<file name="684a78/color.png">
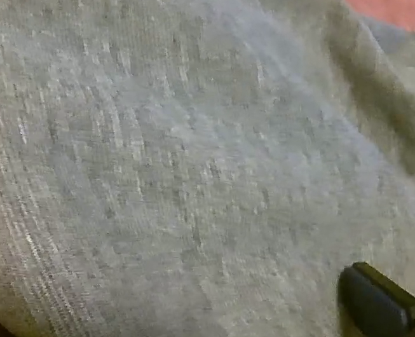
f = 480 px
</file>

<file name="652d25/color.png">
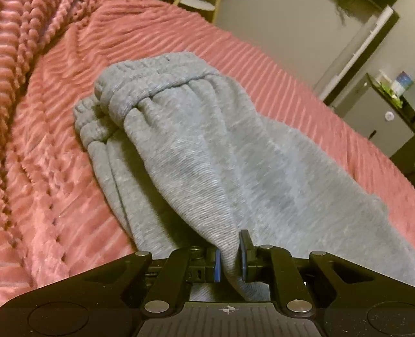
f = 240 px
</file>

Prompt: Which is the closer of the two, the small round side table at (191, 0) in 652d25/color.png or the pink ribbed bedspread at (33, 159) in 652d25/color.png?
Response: pink ribbed bedspread

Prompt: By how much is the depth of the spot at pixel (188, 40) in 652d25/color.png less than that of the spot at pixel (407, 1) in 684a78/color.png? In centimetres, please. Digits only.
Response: 6.0

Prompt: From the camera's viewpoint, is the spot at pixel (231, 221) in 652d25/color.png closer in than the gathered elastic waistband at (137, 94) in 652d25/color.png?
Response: yes

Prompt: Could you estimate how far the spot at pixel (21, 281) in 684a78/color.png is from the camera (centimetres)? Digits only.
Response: 8.3

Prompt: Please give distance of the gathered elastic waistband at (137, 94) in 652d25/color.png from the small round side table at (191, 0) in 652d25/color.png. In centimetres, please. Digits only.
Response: 179.0

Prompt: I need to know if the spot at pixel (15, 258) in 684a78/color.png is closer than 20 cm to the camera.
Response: yes

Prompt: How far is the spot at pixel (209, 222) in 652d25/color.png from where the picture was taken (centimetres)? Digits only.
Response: 12.8

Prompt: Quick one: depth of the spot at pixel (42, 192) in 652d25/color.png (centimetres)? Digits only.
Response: 15.6

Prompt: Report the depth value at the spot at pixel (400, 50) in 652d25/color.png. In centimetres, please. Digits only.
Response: 106.2

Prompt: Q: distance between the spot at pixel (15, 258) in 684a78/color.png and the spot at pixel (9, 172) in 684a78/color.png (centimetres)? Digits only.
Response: 1.7

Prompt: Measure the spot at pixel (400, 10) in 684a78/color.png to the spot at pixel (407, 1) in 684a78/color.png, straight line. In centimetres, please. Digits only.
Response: 3.5

